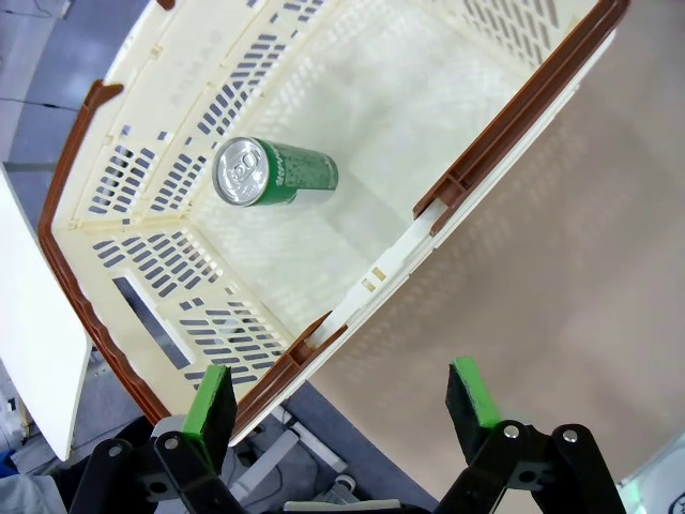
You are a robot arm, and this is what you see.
<question>Now find how far pixel (439, 136) is from pixel (627, 147). (Unit: mm) Use a full sentence.</question>
<answer>distance from pixel (627, 147) to pixel (439, 136) is roughly 184 millimeters</answer>
<question>Pixel (35, 270) from pixel (320, 481), distance, in mm? Use a full sentence.</question>
<answer>Measured in 3D, the distance from pixel (35, 270) to pixel (320, 481) is 1401 millimeters.</answer>
<question>How far is pixel (26, 106) beyond pixel (35, 270) as seen from the camera, in mm? Use a full sentence.</question>
<answer>The distance from the camera to pixel (26, 106) minus the distance to pixel (35, 270) comes out to 1430 millimeters.</answer>
<question>How far into the scene is pixel (247, 242), counting from the camera, in mm? Use a full sentence.</question>
<answer>The image puts pixel (247, 242) at a depth of 429 millimeters.</answer>
<question>is pixel (627, 147) more distant from the lens than pixel (57, 86)</question>
<answer>no</answer>
<question>is pixel (439, 136) behind pixel (320, 481) depth-wise</question>
<answer>no</answer>
